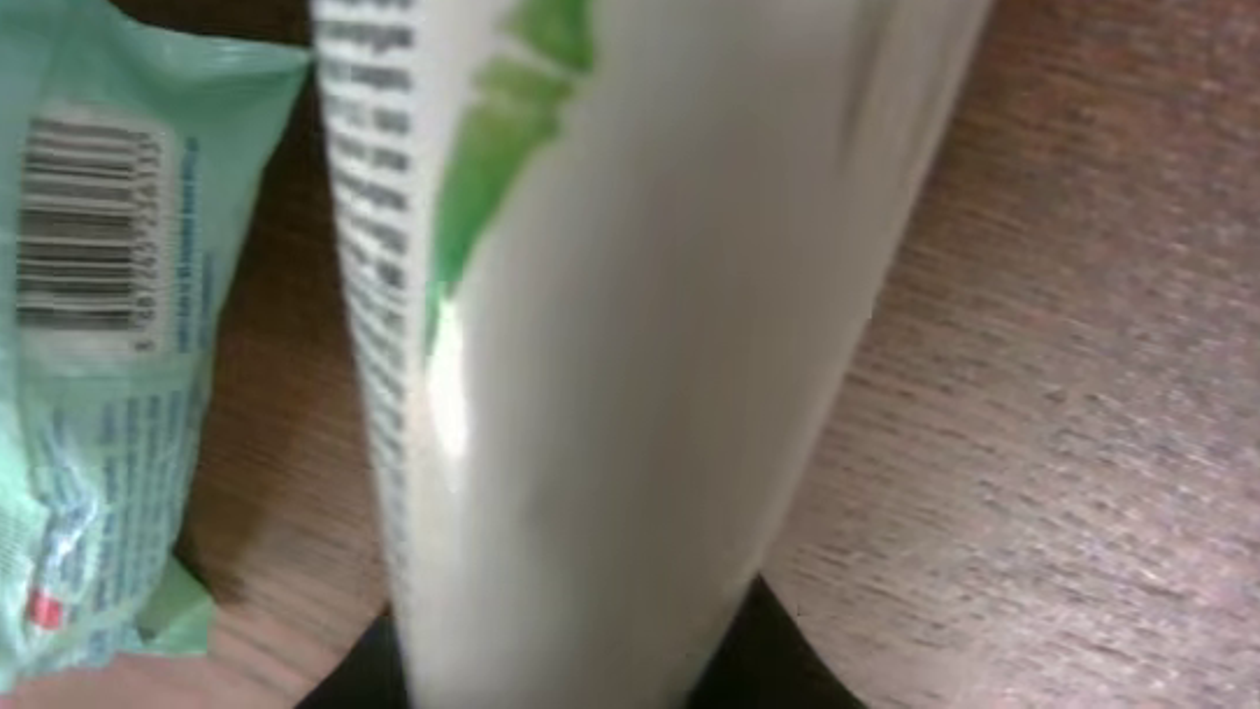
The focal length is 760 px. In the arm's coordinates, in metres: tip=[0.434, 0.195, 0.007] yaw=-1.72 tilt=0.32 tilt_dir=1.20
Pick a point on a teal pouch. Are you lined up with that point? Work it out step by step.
Teal pouch: at (54, 131)
Where the gripper would land: (597, 498)
Error right in the image ≈ -0.051 m
Error up in the image ≈ 0.053 m
Image right, in the arm's axes = (cos(yaw), sin(yaw)) = (cos(-1.72), sin(-1.72)) = (-0.149, -0.989)
Image up, in the arm's axes = (-sin(yaw), cos(yaw)) = (0.989, -0.149)
Move = error right × image right + error up × image up = -0.051 × (-0.149, -0.989) + 0.053 × (0.989, -0.149) = (0.060, 0.043) m
Goal = tip + move = (0.434, 0.195) + (0.060, 0.043) = (0.494, 0.238) m
Length of the move = √(0.060² + 0.043²) = 0.074 m
Lined up (within 0.02 m)? 0.074 ≥ 0.02, so no
